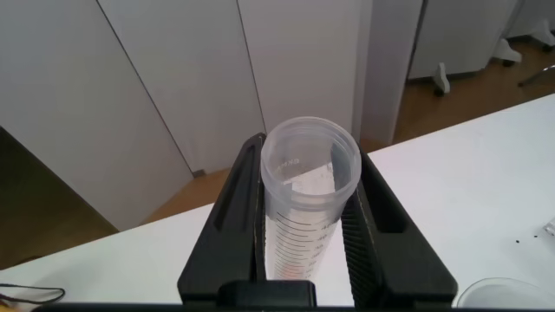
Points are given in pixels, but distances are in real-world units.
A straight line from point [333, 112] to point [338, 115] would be 2.2 centimeters long.
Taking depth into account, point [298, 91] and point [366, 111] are 40.6 centimeters apart.
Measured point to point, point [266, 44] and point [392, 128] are 69.8 centimeters apart.
